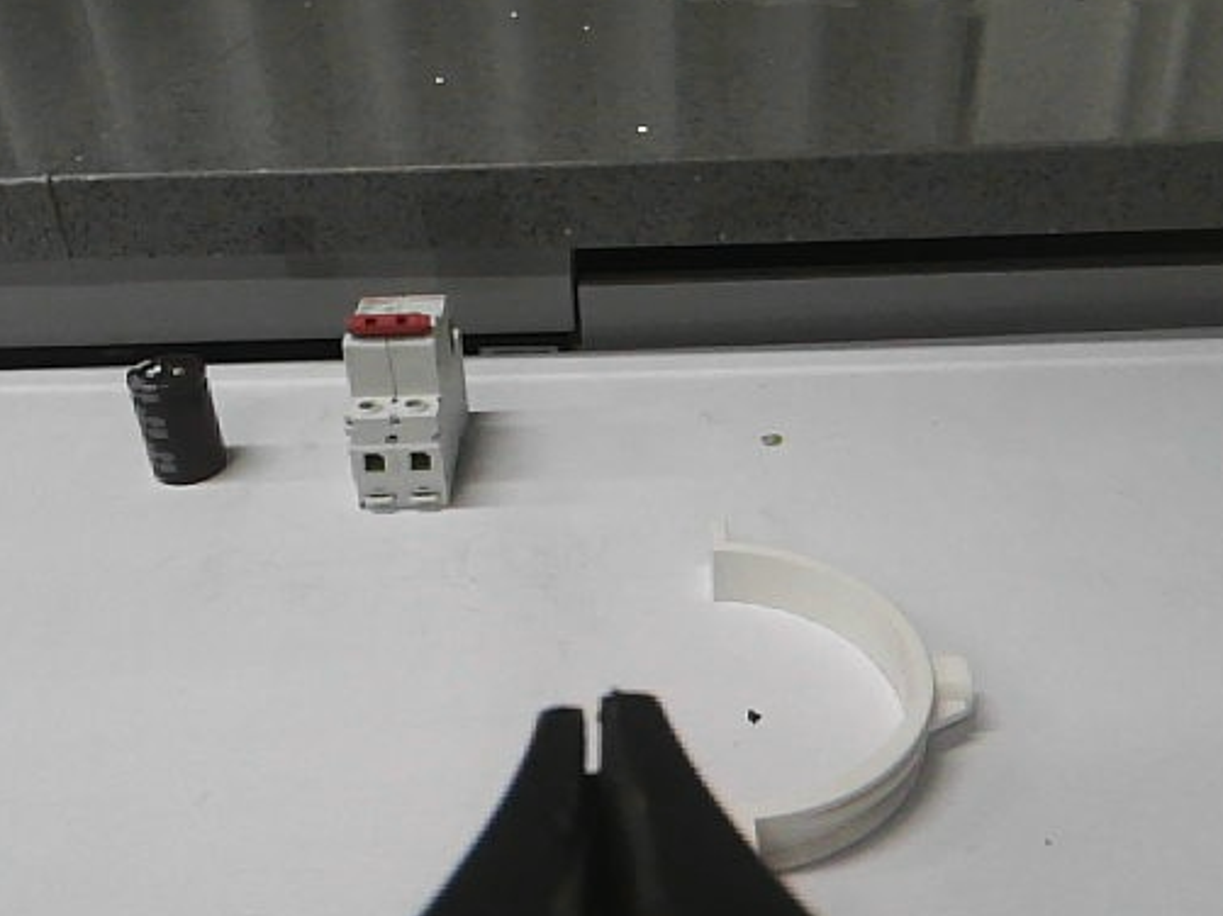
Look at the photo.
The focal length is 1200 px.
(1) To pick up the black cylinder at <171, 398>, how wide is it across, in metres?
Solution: 0.028
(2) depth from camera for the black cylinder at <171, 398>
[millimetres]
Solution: 477
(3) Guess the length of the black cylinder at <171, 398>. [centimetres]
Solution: 5.3
